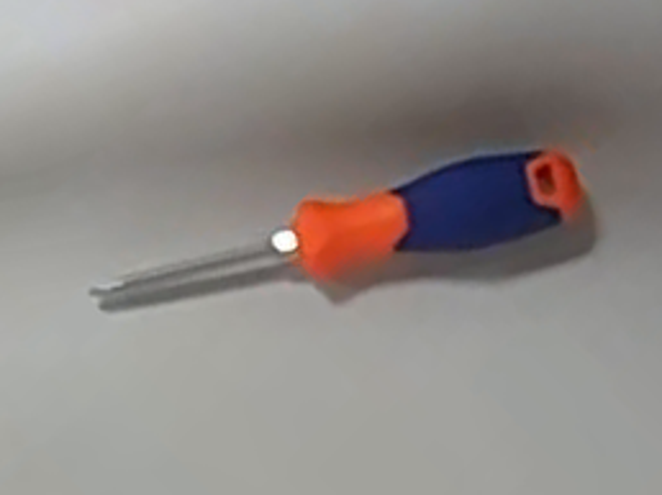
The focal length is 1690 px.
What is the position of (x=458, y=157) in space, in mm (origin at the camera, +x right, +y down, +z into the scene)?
(49, -35, 654)

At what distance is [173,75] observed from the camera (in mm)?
679

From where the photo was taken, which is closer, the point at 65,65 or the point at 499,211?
the point at 499,211

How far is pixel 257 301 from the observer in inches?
25.28

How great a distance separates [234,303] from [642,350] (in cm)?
15.5

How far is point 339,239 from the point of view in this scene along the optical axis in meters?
0.623

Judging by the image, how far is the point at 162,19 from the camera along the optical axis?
689 mm

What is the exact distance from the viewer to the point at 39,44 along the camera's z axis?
27.31 inches

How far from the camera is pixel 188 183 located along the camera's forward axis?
0.659 meters

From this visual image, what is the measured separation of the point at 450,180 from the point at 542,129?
0.171 feet

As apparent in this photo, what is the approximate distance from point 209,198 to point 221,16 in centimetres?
8.1

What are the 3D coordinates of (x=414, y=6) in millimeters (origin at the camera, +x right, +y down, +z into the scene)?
(34, -98, 680)

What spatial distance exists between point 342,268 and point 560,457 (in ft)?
0.356

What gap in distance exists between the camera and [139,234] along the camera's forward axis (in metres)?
0.651

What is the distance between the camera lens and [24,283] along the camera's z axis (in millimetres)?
648

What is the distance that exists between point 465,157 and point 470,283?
49 mm

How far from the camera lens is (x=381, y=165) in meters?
0.657

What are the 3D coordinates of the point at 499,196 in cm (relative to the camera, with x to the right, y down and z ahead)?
(6.2, -1.9, 62.2)

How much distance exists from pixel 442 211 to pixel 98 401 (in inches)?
5.72
